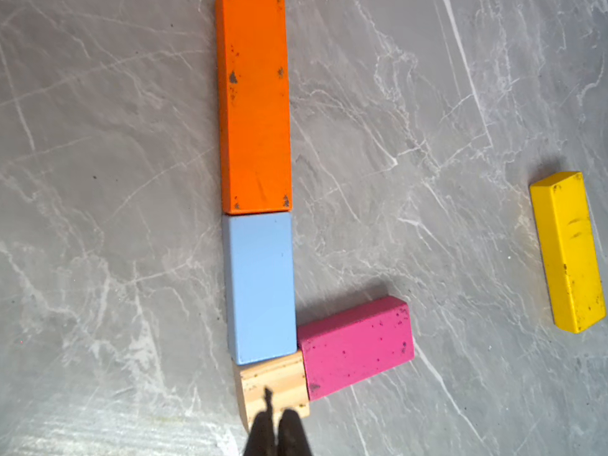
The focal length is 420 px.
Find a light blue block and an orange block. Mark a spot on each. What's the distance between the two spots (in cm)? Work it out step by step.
Light blue block: pixel (257, 238), depth ≈ 18.0 cm
Orange block: pixel (253, 43), depth ≈ 17.8 cm
Offset in the image plane ≈ 7.7 cm
Depth offset = 18.0 − 17.8 = 0.2 cm
Distance = √(offset in the image plane² + depth offset²) = √(7.7² + 0.2²) = 7.7 cm
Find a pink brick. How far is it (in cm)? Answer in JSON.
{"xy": [361, 341], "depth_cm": 20.1}
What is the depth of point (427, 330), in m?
0.235
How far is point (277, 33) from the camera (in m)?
0.181
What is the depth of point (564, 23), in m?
0.268
